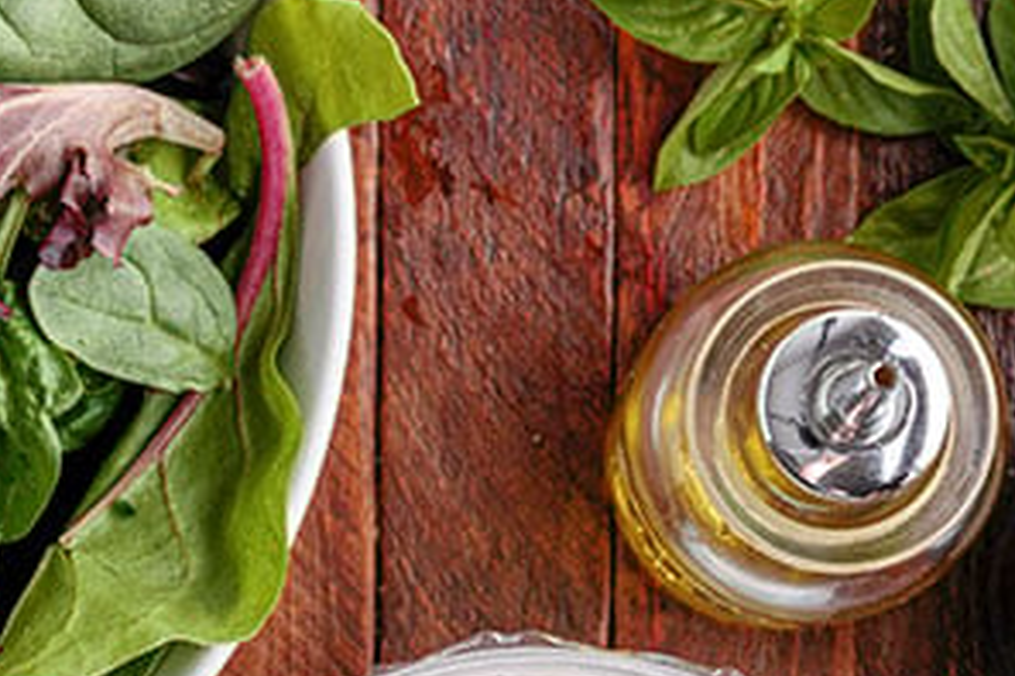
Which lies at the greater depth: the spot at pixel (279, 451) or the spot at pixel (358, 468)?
The spot at pixel (358, 468)
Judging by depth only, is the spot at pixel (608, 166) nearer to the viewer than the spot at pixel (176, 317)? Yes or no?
No
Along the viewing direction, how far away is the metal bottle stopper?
0.57 m
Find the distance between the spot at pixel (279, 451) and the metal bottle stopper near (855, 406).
0.11 m
